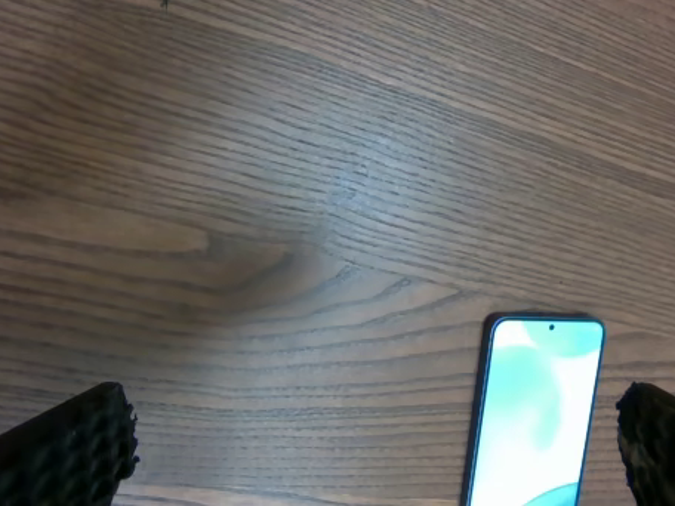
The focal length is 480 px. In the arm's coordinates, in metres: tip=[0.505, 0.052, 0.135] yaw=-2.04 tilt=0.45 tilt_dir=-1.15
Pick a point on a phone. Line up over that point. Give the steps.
Phone: at (541, 351)
Spot straight below the gripper: (273, 280)
Error right in the image: about 0.144 m
Error up in the image: about -0.046 m
Image right, in the arm's axes = (cos(yaw), sin(yaw)) = (cos(-2.04), sin(-2.04)) = (-0.452, -0.892)
Image up, in the arm's axes = (-sin(yaw), cos(yaw)) = (0.892, -0.452)
Move = error right * image right + error up * image up = 0.144 * (-0.452, -0.892) + (-0.046) * (0.892, -0.452) = (-0.106, -0.108) m
Goal = tip + move = (0.505, 0.052) + (-0.106, -0.108) = (0.399, -0.056) m
Distance to move = sqrt((-0.106)^2 + (-0.108)^2) = 0.151 m
Already lined up (within 0.02 m)? 0.151 >= 0.02, so no
